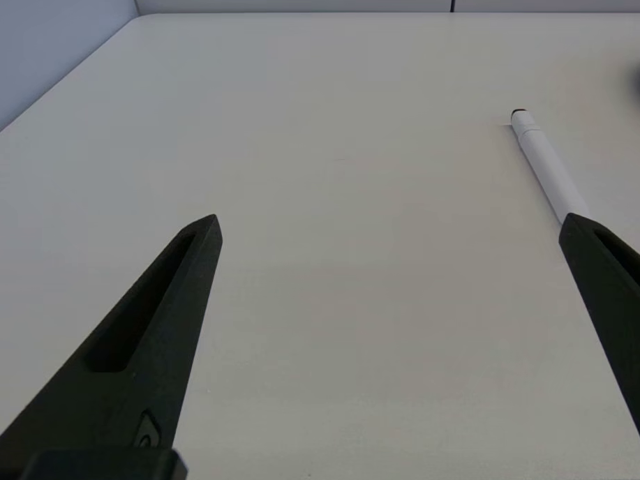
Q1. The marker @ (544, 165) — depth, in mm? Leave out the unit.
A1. 296

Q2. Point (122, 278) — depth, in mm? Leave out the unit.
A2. 255

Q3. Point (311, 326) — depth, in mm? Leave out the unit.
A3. 220

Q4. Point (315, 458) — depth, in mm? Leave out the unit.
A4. 172

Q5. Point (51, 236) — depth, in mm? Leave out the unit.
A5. 287

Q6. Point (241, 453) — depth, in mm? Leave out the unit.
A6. 176

